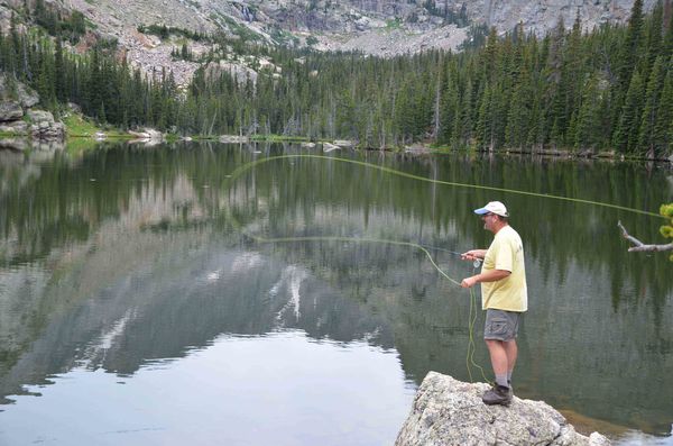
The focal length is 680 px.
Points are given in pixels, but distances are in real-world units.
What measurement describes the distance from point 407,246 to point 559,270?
19.5 feet

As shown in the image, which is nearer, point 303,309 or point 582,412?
point 582,412

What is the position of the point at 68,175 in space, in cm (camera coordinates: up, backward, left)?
(325, -4681, 1847)

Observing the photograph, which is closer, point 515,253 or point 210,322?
point 515,253

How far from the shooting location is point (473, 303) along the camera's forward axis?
17.4m

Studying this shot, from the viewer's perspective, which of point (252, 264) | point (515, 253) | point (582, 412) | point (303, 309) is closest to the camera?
point (515, 253)

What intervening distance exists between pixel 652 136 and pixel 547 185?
38557mm

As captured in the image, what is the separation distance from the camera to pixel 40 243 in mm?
24031

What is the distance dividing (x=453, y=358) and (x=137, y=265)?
11.7m

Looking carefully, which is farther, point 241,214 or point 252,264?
point 241,214

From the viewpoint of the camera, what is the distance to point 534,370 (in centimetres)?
1306

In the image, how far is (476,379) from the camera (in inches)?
491

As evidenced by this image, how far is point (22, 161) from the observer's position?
5850 centimetres

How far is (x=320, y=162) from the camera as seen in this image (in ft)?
243

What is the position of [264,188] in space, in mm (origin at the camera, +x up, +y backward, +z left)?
(2247, -43812, 4675)

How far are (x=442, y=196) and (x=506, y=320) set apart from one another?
32.9 metres

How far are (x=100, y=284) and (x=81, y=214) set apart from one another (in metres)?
13.1

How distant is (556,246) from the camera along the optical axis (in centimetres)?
2523

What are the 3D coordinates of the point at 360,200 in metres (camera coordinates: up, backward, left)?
(1.28, -38.75, -1.38)

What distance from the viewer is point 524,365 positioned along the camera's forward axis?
13273mm

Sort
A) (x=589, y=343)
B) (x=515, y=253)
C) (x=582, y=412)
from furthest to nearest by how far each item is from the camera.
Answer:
(x=589, y=343), (x=582, y=412), (x=515, y=253)

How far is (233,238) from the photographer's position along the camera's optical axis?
86.1 ft

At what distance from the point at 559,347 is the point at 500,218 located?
23.2 ft
